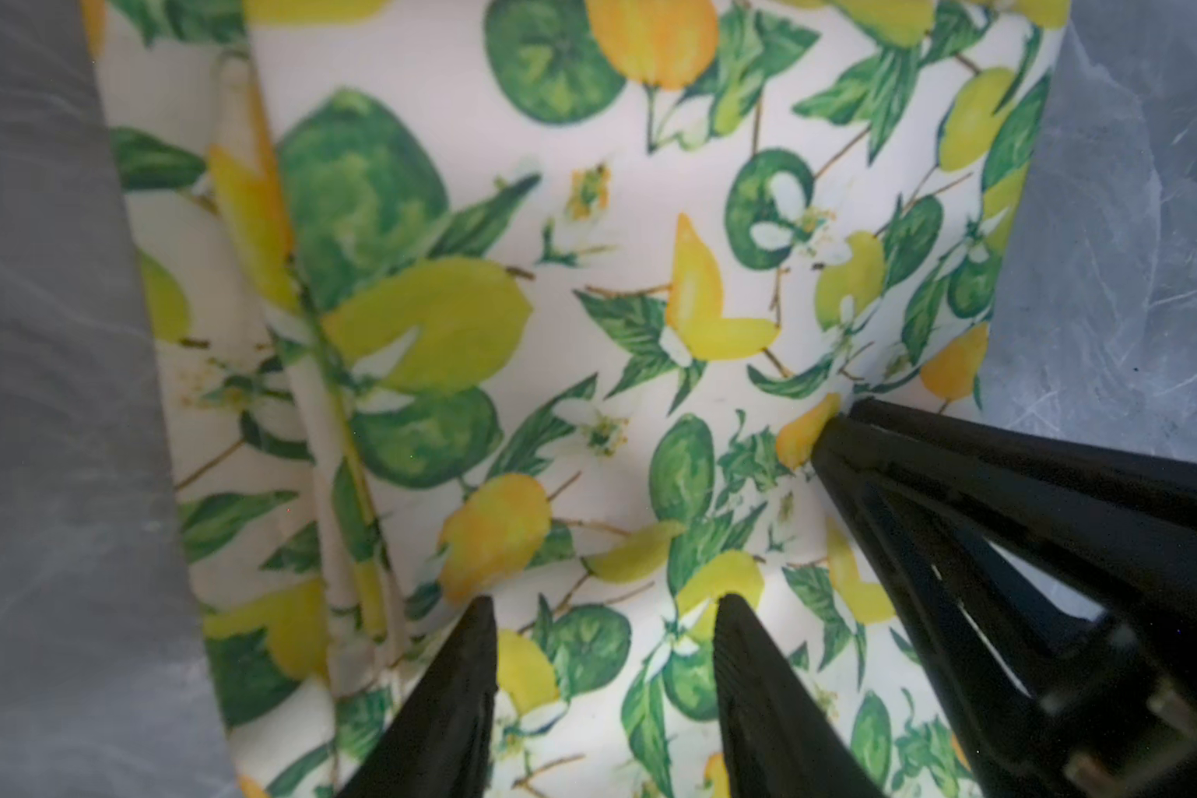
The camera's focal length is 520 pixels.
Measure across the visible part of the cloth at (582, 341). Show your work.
Actual size ≈ 18.9 cm
Edges: (154, 334), (985, 348)
Size in the image = √((985 - 154)² + (348 - 334)²) = 831 px
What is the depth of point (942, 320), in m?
0.136
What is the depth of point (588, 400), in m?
0.094
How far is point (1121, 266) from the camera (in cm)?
20.6
